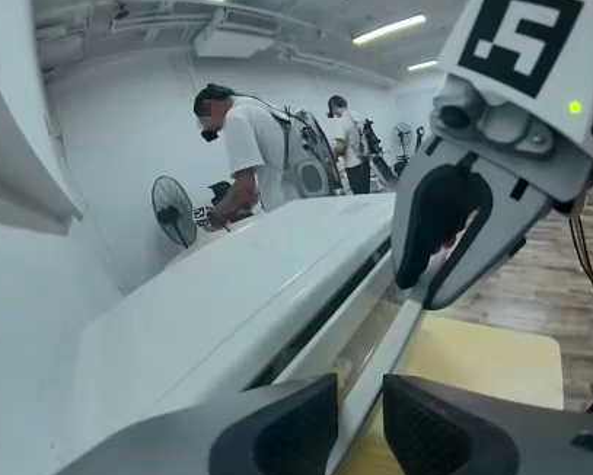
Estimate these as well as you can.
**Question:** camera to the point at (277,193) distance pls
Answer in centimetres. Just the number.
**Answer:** 100.9

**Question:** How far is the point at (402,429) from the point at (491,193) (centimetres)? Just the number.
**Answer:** 13.1

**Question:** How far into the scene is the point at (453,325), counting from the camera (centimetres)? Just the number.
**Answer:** 33.2

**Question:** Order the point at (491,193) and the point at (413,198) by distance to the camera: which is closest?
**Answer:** point at (491,193)

